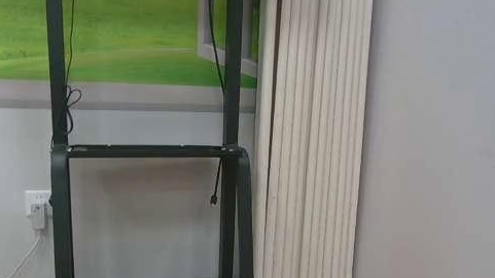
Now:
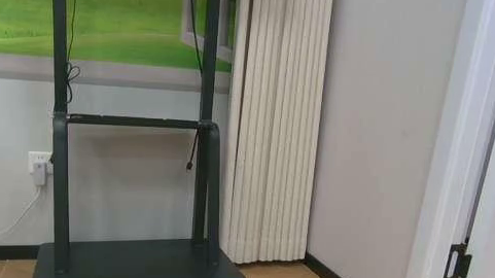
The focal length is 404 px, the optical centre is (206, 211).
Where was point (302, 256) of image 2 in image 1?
out of view
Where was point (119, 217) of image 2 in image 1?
[133, 261]
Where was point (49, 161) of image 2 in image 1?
[49, 201]
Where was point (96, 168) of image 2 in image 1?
[104, 206]
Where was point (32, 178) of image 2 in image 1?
[30, 222]
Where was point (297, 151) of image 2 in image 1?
[339, 176]
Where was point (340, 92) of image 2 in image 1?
[387, 105]
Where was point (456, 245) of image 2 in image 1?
out of view
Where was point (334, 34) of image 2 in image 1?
[376, 38]
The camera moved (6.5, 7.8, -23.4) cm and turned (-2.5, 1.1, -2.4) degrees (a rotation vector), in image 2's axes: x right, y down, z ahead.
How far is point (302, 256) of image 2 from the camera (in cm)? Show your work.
In image 1: out of view, so can't triangulate
Depth ≈ 173.1 cm
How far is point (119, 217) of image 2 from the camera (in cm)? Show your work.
In image 1: (133, 261)
Lens distortion: small
With the camera's turn undone = (133, 261) rotated by (2.5, -1.1, 2.4) degrees = (124, 240)
Disparity in y = 240 - 217 = 23 px
Pixels from centre = 240 - 211 = 29 px
Depth = (focal length · move down - pixels from centre · move ahead) / disparity = (404 · 7.8 - 29 · (-23.4)) / 23 = (3151.2 - (-678.6)) / 23 = 3829.8 / 23 = 166.5 cm
